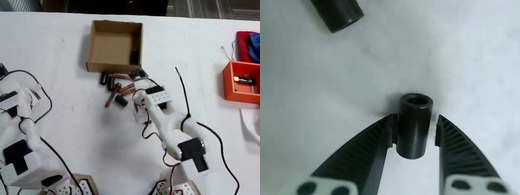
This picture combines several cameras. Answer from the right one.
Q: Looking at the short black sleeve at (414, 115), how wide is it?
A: around 0.020 m
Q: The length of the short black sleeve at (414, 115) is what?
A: around 0.044 m
